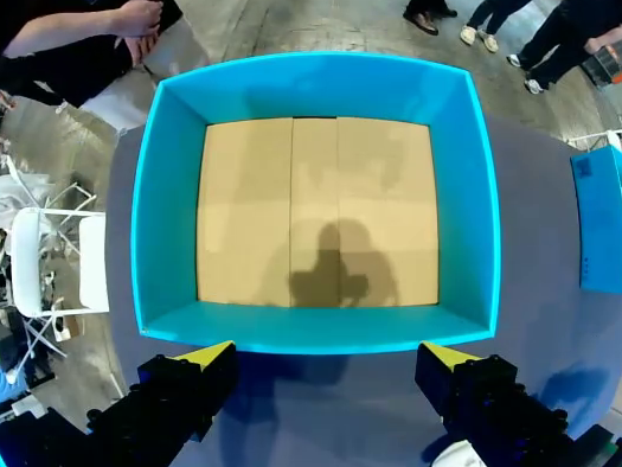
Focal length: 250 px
camera depth of the blue shoebox @ (308, 330) (metres)	0.24
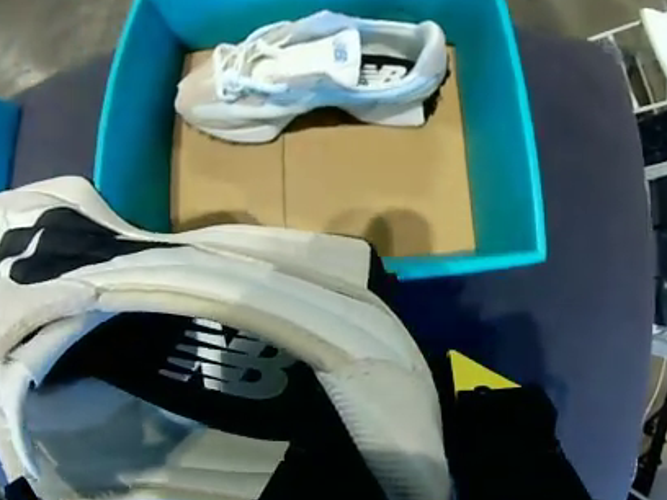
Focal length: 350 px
camera depth of the teal cardboard shoebox @ (510, 152) (metres)	0.26
